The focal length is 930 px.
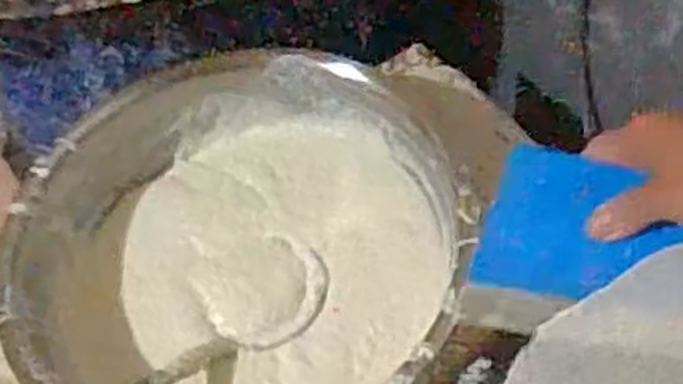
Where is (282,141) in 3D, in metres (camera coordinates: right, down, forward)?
(-0.057, -0.050, 0.929)

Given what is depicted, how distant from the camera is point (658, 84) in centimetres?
97.2

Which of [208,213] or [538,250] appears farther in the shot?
[208,213]

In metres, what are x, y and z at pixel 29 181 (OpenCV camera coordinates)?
(-0.265, -0.011, 0.845)

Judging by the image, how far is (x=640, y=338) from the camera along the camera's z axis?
0.51 metres

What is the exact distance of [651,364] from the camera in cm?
50.6

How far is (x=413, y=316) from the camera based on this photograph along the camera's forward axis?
85.6 cm

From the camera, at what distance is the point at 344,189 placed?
900 mm

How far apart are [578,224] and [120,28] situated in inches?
20.62

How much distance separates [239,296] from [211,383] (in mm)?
83

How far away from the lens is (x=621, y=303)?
51.9 cm

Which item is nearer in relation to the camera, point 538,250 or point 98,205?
point 538,250

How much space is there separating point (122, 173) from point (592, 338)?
1.732ft

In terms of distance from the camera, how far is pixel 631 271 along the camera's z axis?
521 millimetres

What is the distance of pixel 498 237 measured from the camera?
1.781 feet

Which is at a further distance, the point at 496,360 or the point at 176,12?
the point at 176,12

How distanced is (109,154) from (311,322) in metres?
0.24

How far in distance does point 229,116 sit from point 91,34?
148 millimetres

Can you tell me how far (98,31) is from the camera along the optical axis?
34.78 inches

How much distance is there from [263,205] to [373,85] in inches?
6.22

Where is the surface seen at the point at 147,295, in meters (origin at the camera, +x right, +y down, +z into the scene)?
(-0.171, 0.091, 0.880)
